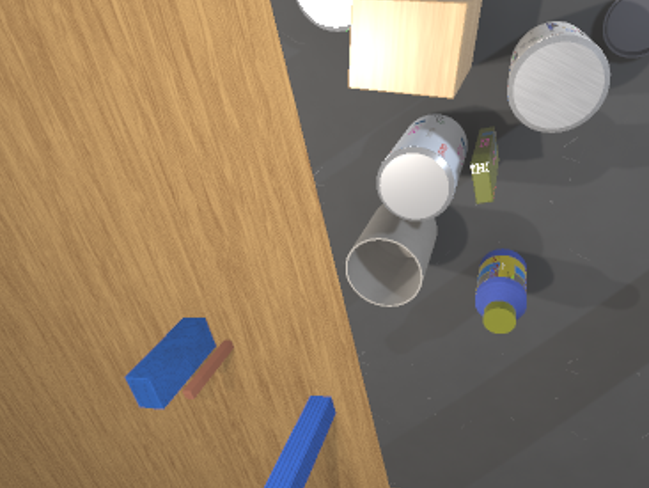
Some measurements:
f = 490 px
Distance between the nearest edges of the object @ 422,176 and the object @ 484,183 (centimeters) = 1.4
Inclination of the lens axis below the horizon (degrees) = 56
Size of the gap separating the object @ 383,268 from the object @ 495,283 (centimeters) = 5.6
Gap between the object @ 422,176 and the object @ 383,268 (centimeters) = 3.3
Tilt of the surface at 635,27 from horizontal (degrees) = 0
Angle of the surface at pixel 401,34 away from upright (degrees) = 90
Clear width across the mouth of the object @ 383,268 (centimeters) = 7.4
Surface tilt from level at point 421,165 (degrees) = 1
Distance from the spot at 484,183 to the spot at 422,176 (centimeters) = 5.0
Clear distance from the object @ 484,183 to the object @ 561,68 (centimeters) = 3.9
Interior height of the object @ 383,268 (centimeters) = 10.0
